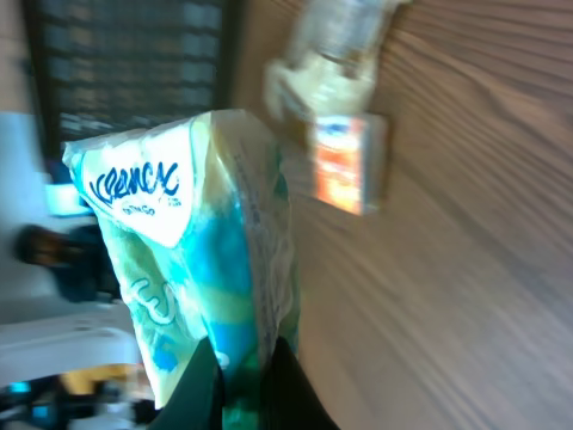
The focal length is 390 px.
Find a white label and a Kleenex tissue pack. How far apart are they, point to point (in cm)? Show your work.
White label: pixel (136, 172), depth: about 7.7 cm
Kleenex tissue pack: pixel (182, 185), depth: about 7.0 cm
Gap across the image: about 1.1 cm
Depth gap = 7.7 - 7.0 = 0.7 cm
Straight-line distance = sqrt(gap across the image^2 + depth gap^2) = sqrt(1.1^2 + 0.7^2) = 1.3 cm
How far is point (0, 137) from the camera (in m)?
2.882
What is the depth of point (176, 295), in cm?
8.9
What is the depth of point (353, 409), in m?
0.364
